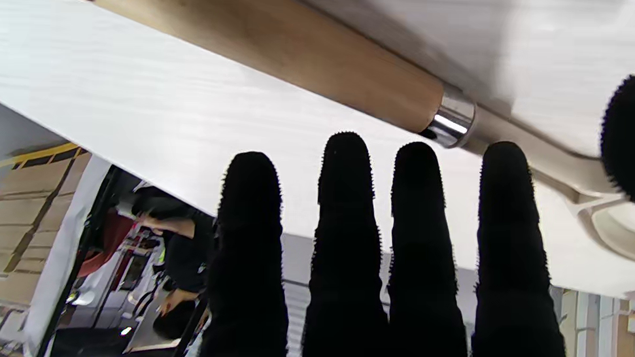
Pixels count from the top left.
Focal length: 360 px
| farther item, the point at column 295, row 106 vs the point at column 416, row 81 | the point at column 295, row 106 |
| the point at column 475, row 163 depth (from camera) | 0.190 m |
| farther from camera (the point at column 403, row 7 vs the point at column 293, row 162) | the point at column 293, row 162 |
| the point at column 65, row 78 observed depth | 0.209 m |
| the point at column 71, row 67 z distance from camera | 0.194 m |
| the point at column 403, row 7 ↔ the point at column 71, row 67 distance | 0.176 m |
